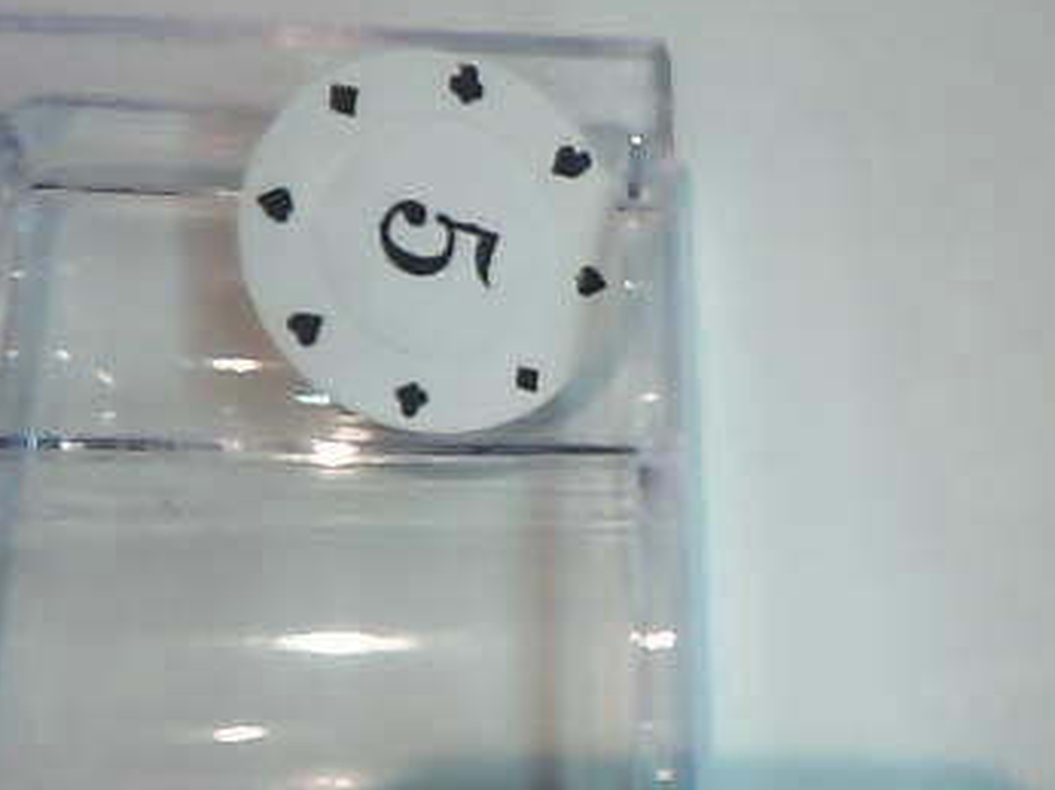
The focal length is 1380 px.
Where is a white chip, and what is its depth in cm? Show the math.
Pixel: (428, 205)
Edge pixels: (425, 53), (425, 431)
Size in pixels = 431 - 53 = 378 px
Real size: about 3.9 cm
Depth = focal length * real size / size in pixels = 1380 * 3.9 / 378 = 14.2 cm
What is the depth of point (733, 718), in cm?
15.1
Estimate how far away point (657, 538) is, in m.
0.16
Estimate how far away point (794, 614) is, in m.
0.16
